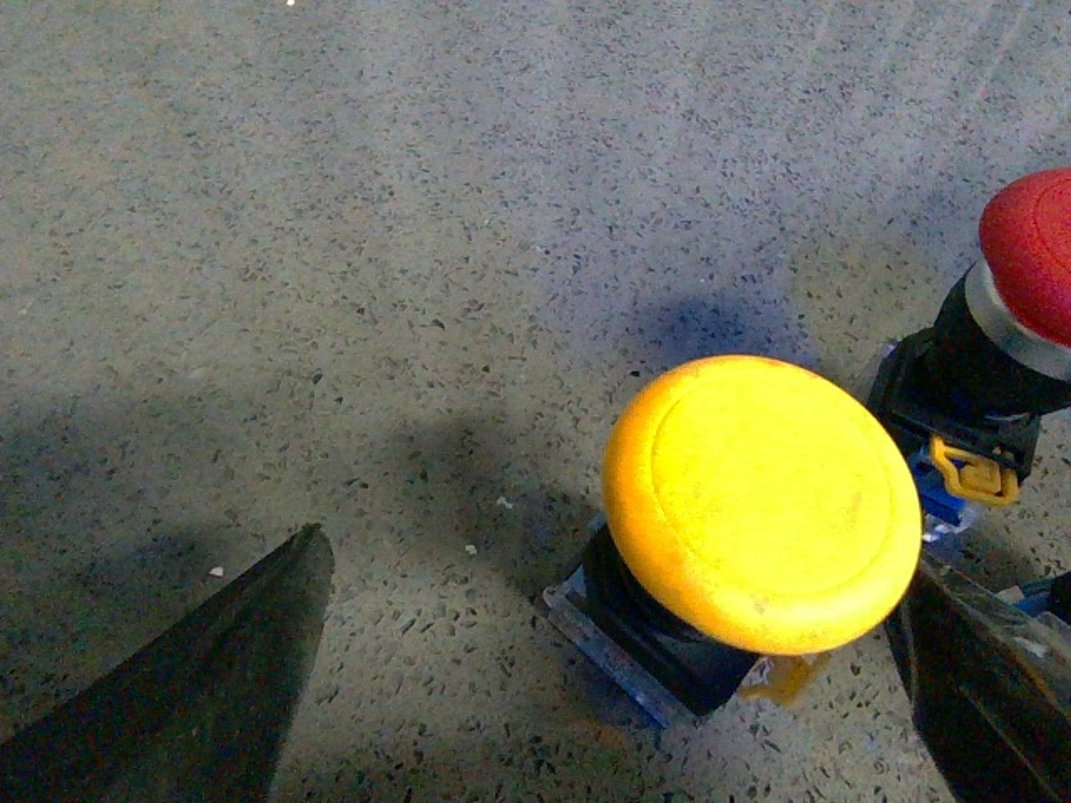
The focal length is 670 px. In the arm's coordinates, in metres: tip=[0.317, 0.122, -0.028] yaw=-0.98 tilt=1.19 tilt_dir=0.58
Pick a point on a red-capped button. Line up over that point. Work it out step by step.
Red-capped button: pixel (1024, 230)
Where the gripper would land: (593, 551)
Error right in the picture ≈ 0.069 m
Error up in the picture ≈ 0.044 m
Picture right, in the arm's axes = (cos(yaw), sin(yaw)) = (cos(-0.98), sin(-0.98)) = (0.557, -0.830)
Picture up, in the arm's axes = (-sin(yaw), cos(yaw)) = (0.830, 0.557)
Move = error right × picture right + error up × picture up = 0.069 × (0.557, -0.830) + 0.044 × (0.830, 0.557) = (0.075, -0.033) m
New position = tip + move = (0.317, 0.122) + (0.075, -0.033) = (0.392, 0.089) m
Distance to move = √(0.075² + (-0.033)²) = 0.082 m
Already lined up (within 0.02 m)? 0.082 ≥ 0.02, so no
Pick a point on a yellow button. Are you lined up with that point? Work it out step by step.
Yellow button: pixel (760, 497)
Where the gripper would land: (593, 551)
Error right in the picture ≈ 0.015 m
Error up in the picture ≈ -0.006 m, after correcting for the viewing angle (in raw pixels, the point is above the landing spot)
Picture right, in the arm's axes = (cos(yaw), sin(yaw)) = (cos(-0.98), sin(-0.98)) = (0.557, -0.830)
Picture up, in the arm's axes = (-sin(yaw), cos(yaw)) = (0.830, 0.557)
Move = error right × picture right + error up × picture up = 0.015 × (0.557, -0.830) + (-0.006) × (0.830, 0.557) = (0.003, -0.016) m
New position = tip + move = (0.317, 0.122) + (0.003, -0.016) = (0.320, 0.106) m
Distance to move = √(0.003² + (-0.016)²) = 0.016 m
Lined up (within 0.02 m)? 0.016 < 0.02, so yes
